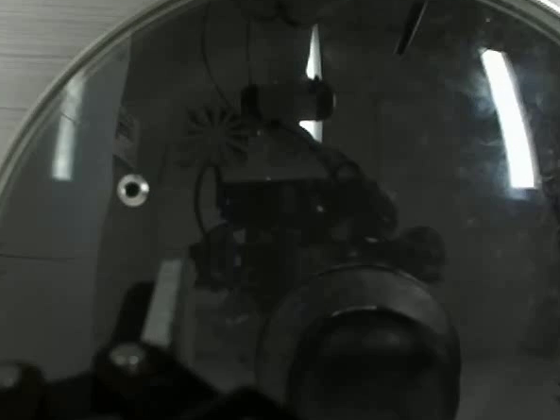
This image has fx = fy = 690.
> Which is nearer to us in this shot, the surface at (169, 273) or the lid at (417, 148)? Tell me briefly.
Looks like the surface at (169, 273).
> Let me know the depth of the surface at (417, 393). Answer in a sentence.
It's roughly 19.9 centimeters from the lens.
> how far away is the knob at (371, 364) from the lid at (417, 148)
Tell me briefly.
6.8 centimeters
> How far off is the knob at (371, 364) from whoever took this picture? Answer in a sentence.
It's about 19.8 centimeters away.
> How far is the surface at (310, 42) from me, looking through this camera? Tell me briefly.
21.8 centimeters, roughly.
